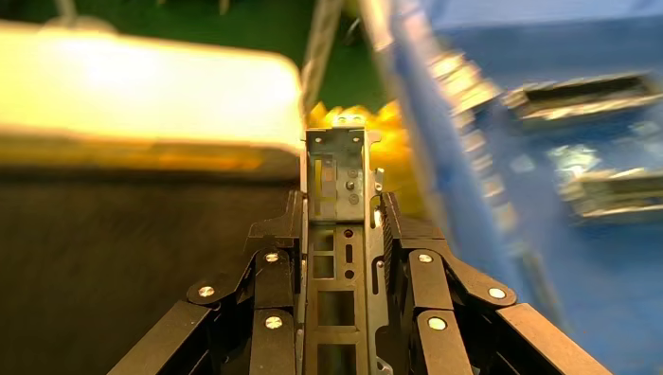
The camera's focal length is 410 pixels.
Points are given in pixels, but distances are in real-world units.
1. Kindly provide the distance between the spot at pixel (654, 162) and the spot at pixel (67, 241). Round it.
57 centimeters
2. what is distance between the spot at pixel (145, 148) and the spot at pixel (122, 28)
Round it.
169 centimeters
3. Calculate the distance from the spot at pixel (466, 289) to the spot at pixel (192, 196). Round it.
50 centimeters
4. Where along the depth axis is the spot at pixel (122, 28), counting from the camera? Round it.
193 centimeters
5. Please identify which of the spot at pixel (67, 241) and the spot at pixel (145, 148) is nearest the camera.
the spot at pixel (67, 241)
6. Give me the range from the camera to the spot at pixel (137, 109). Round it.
61 centimeters
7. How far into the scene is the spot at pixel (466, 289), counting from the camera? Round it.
10 centimeters
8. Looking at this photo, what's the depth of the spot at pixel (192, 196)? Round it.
54 centimeters
